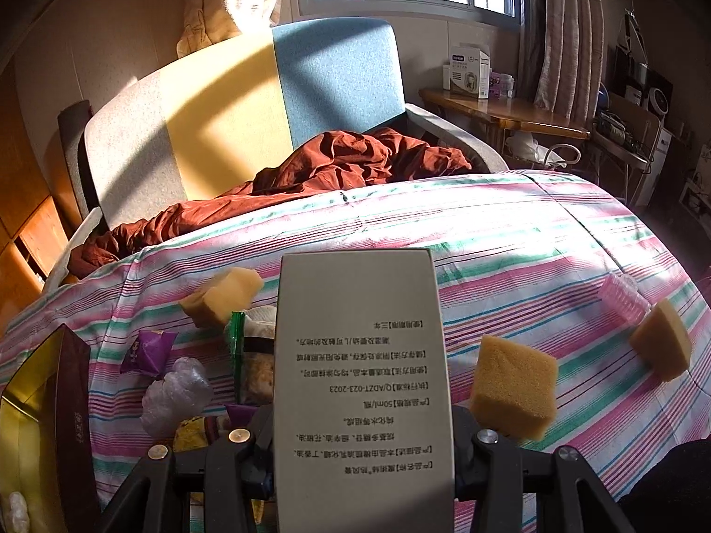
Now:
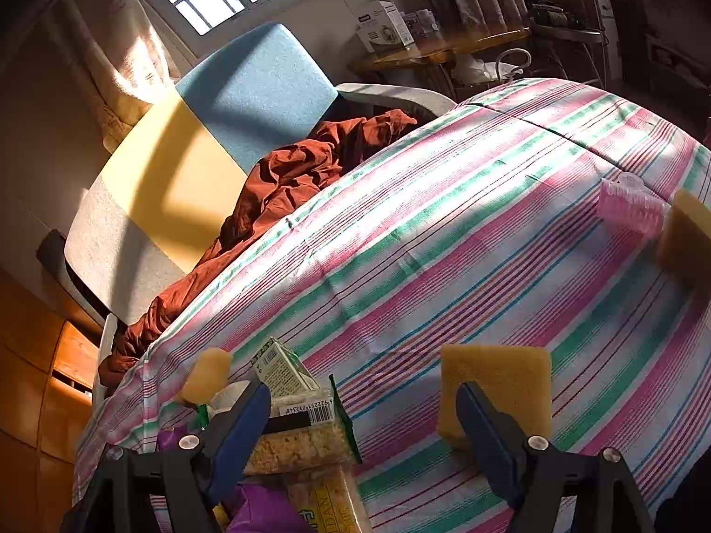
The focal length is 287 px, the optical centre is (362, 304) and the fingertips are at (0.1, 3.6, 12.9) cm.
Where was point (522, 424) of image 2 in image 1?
[534, 407]
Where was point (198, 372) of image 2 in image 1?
[228, 283]
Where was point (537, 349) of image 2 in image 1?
[553, 359]
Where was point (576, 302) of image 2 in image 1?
[570, 345]
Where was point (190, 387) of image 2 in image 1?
[215, 294]
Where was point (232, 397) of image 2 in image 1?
[269, 316]
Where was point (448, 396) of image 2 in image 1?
[484, 371]
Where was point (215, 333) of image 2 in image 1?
[238, 259]
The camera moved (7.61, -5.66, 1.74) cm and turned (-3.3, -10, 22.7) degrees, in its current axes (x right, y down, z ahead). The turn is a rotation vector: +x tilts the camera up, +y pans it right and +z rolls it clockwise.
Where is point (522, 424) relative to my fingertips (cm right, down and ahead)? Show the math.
Same point in image 1: (534, 407)
Lens distortion: too large to triangulate
Depth ≈ 11.4 cm
Right of the camera ≈ 7.7 cm
Down from the camera ≈ 5.8 cm
From the fingertips = (right, down, depth) - fingertips = (7.7, 5.8, 11.4) - (0.1, 3.6, 12.9) = (7.6, 2.2, -1.5) cm
Would closing now pinch that exact spot? no
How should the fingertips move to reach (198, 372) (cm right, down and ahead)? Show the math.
Same point in image 1: (228, 283)
Lens distortion: too large to triangulate
Depth ≈ 23.1 cm
Right of the camera ≈ -15.4 cm
Down from the camera ≈ 6.3 cm
From the fingertips = (right, down, depth) - fingertips = (-15.4, 6.3, 23.1) - (0.1, 3.6, 12.9) = (-15.5, 2.7, 10.2) cm
Would closing now pinch that exact spot? no
